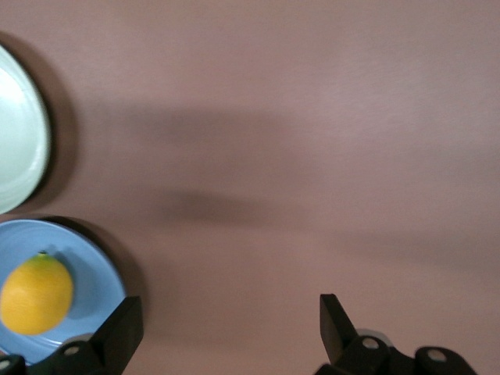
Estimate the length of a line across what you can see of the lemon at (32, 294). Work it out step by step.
Physical size ≈ 7.2 cm
Endpoints: (12, 273), (60, 322)
Size in the image = sqrt((60 - 12)^2 + (322 - 273)^2) = 69 px
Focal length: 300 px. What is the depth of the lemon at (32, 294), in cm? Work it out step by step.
Depth = focal length * physical size / size in the image = 300 * 7.2 / 69 = 31.3 cm
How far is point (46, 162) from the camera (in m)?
0.330
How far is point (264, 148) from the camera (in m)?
0.302
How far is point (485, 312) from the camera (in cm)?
31.8
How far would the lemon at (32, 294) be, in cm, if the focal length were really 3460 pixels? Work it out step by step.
Depth = focal length * physical size / size in the image = 3460 * 7.2 / 69 = 361.0 cm
